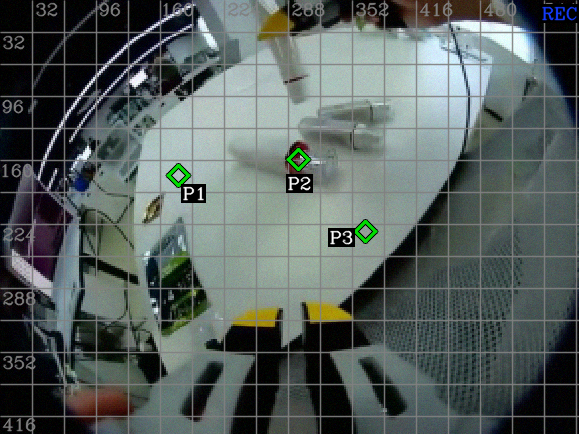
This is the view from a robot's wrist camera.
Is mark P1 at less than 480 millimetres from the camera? Yes
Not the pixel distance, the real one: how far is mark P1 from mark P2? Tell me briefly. They're about 287 millimetres apart.
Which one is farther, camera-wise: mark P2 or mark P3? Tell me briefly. The more distant is mark P2.
